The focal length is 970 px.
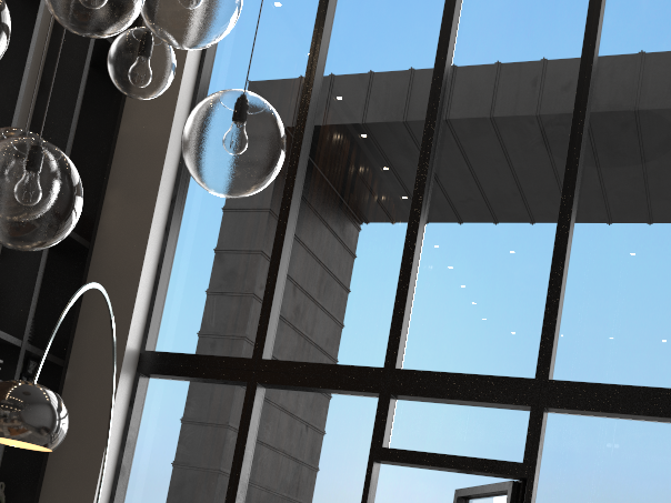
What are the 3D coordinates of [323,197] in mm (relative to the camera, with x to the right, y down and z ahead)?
(-80, -333, 6346)

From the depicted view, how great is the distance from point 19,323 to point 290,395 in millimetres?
1734

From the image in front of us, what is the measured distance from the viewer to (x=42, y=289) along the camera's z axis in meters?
6.49

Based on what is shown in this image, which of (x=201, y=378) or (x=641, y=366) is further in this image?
(x=201, y=378)

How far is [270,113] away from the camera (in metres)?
2.21

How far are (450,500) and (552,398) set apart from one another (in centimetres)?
1831

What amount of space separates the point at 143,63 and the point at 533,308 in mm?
3646

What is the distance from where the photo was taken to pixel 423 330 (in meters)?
5.77

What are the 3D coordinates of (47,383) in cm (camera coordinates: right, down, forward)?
(-188, 84, 619)

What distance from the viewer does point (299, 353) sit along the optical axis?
5987mm

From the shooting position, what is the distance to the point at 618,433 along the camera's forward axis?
203 inches

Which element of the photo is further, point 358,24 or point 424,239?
point 358,24

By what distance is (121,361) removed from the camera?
610 cm

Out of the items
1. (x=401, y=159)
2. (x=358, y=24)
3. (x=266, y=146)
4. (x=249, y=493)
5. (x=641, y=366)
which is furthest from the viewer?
(x=358, y=24)

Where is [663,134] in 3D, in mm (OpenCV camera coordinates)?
(1782, -608, 5725)

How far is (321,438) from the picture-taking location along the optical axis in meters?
5.72

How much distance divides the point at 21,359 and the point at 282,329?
1624mm

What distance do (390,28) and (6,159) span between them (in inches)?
193

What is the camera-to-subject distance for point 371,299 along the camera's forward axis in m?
5.96

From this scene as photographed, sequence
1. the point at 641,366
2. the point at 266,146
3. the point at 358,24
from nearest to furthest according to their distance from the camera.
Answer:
the point at 266,146
the point at 641,366
the point at 358,24

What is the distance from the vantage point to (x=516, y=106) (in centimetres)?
611

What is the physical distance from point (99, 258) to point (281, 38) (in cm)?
193

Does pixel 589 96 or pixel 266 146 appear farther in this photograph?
pixel 589 96
